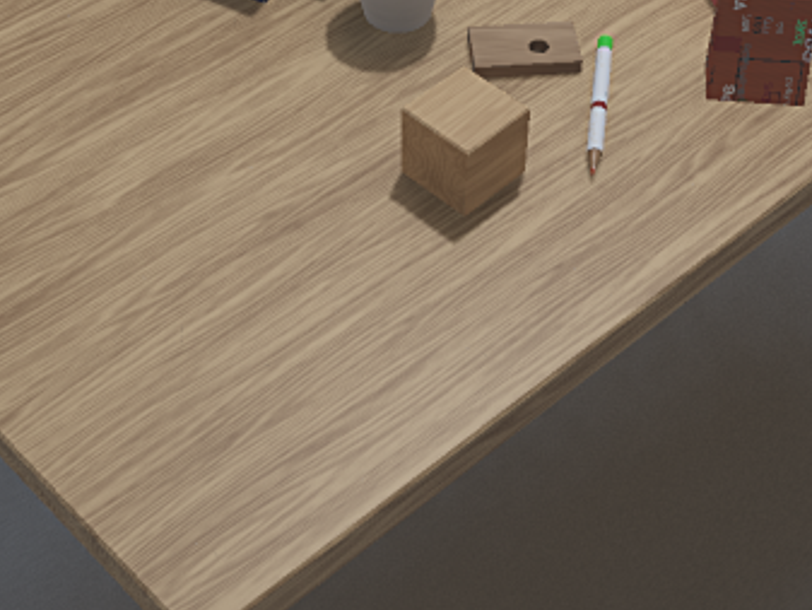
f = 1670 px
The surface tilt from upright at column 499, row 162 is 0°.
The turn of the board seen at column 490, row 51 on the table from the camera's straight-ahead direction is 84°.
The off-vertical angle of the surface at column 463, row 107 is 90°.
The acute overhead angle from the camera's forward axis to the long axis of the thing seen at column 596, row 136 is 8°.
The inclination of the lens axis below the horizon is 50°.
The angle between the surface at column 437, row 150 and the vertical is 1°.
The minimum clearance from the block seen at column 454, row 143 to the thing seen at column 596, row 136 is 38 mm.
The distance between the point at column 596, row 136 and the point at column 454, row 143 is 110 mm.
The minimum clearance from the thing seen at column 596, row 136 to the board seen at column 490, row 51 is 8 mm.
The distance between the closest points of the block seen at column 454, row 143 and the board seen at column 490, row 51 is 47 mm.
